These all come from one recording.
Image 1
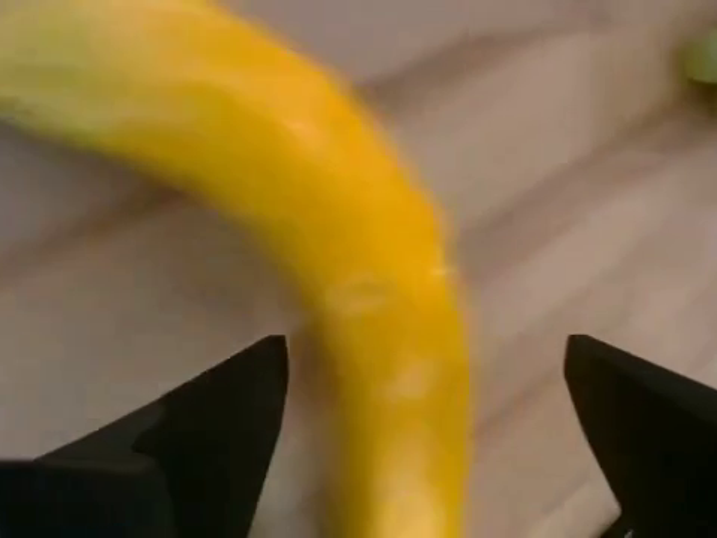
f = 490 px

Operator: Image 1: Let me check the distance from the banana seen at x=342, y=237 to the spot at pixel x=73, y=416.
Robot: 7.0 centimetres.
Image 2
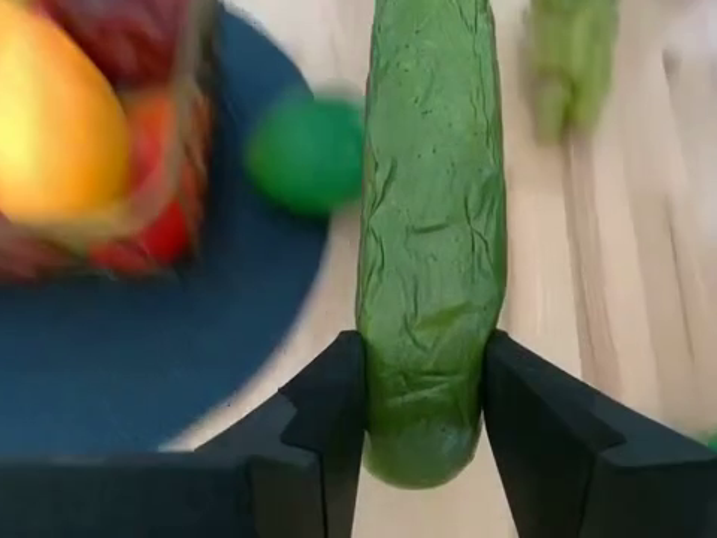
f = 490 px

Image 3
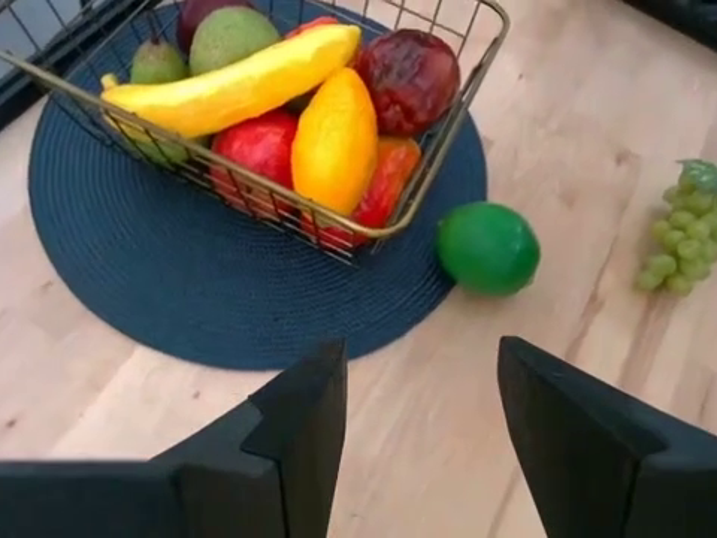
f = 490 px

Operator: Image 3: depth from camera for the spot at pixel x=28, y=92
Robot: 40.6 centimetres.
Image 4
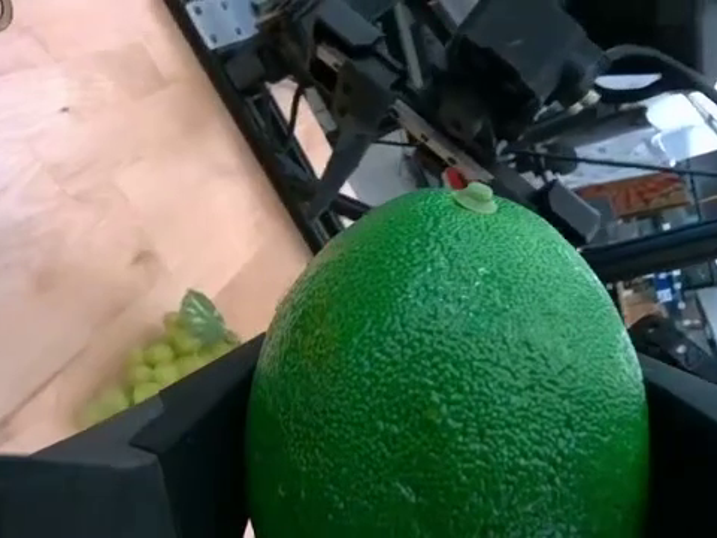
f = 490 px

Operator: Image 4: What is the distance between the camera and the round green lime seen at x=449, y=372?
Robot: 6.6 centimetres.
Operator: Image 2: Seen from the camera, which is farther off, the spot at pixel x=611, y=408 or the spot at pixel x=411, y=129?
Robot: The spot at pixel x=411, y=129.
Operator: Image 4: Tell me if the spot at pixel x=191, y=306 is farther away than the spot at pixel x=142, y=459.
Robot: Yes.
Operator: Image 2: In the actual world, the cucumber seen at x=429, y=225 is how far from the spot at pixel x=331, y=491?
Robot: 5.4 centimetres.
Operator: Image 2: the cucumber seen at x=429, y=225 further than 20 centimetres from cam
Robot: No.
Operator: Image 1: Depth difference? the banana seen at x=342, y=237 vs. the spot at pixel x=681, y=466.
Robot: 2.2 centimetres.
